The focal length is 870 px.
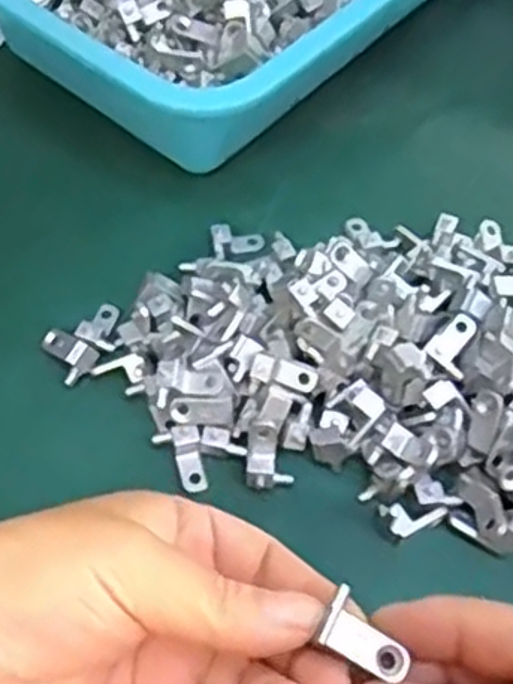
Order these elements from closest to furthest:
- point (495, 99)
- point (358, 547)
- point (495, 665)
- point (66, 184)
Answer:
point (495, 665), point (358, 547), point (66, 184), point (495, 99)

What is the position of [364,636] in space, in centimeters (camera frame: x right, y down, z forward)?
(2.7, 7.5, 23.4)

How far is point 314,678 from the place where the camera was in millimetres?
235

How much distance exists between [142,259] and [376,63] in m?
0.169

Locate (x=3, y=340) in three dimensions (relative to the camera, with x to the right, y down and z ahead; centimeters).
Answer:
(-10.3, 0.0, 34.9)

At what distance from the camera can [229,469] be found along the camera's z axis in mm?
325

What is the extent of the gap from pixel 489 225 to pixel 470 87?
0.337 ft

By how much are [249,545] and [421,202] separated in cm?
20.7

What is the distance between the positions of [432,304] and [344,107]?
0.134 meters

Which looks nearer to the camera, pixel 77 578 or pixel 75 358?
pixel 77 578

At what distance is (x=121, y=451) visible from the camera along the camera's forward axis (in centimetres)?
32.3

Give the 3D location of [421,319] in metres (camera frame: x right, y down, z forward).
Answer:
(0.061, -0.009, 0.330)

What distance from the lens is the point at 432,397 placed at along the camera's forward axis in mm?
325

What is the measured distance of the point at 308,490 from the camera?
0.321 metres

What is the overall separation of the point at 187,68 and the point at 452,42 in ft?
0.565

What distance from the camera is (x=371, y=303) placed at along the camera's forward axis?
0.336m

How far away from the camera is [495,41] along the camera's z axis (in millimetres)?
462

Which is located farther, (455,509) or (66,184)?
(66,184)

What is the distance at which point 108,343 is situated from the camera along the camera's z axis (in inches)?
13.49

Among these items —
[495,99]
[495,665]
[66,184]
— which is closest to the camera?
[495,665]

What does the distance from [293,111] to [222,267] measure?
104 millimetres

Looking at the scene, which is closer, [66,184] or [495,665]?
[495,665]

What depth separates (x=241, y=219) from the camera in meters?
0.389
